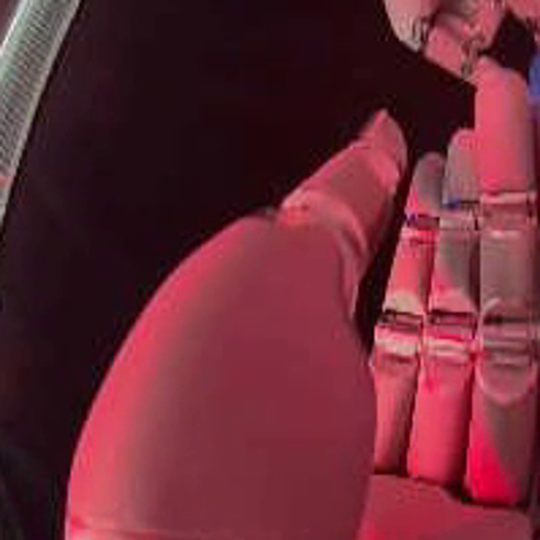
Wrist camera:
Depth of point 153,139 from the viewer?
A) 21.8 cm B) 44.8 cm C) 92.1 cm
C
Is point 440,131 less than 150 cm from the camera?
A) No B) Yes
B
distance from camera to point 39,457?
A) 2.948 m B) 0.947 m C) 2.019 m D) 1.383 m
B
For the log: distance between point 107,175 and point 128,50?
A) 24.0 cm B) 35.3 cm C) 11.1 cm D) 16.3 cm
B
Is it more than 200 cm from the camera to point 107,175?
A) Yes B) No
B
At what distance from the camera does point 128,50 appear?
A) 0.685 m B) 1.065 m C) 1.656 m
B
